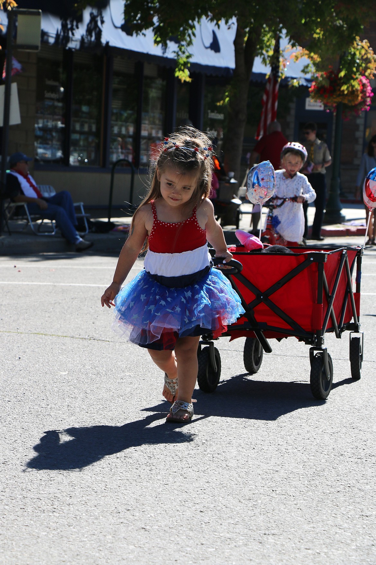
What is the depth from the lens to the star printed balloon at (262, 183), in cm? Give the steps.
Opposite edges: (262, 161), (261, 205)
Actual span parallel to the image plane ≈ 34.5 cm
Apparent span = sqrt((262 - 261)^2 + (205 - 161)^2) = 44 px
Focal length ≈ 830 px
Distance from the camera = focal length * actual span / apparent span = 830 * 34.5 / 44 = 650.8 cm
